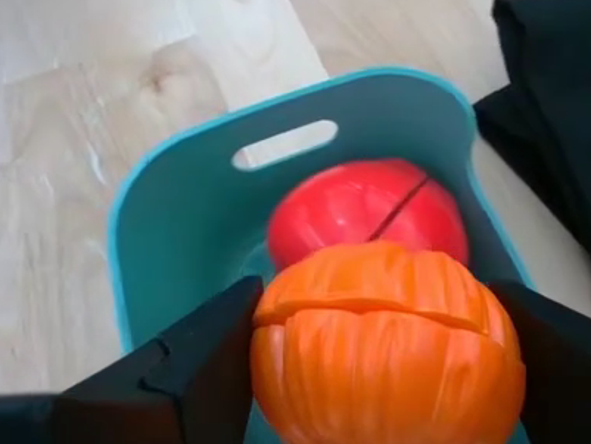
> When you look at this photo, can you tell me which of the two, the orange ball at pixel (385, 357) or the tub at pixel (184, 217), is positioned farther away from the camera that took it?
It would be the tub.
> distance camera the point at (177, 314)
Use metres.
Its depth is about 0.137 m.
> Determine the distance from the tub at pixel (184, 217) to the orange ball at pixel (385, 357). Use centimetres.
I'd say 9.1 cm.
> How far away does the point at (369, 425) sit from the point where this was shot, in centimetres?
7.3 cm from the camera.
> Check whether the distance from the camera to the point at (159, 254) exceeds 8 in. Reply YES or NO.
NO
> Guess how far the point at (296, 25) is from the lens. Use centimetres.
22.1 cm.
